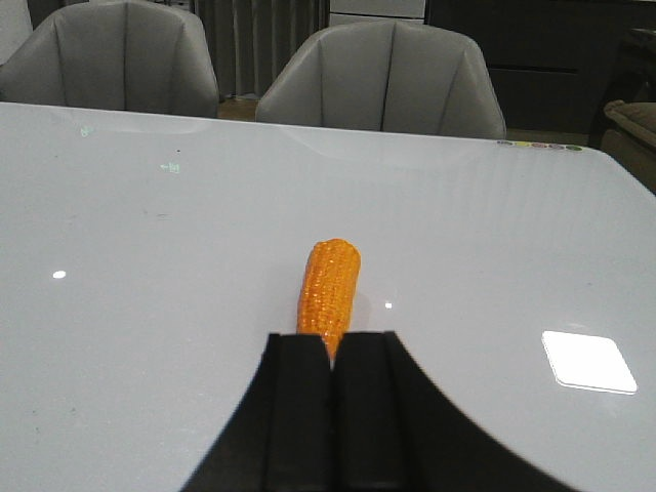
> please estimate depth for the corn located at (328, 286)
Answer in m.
~0.382 metres
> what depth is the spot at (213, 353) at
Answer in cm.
~37.0 centimetres
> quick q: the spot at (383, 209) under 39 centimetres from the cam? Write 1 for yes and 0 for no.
0
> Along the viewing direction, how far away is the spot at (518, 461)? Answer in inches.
~2.9 inches
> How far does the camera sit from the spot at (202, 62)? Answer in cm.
~110.3 centimetres
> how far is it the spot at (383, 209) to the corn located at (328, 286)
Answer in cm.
~24.0 centimetres
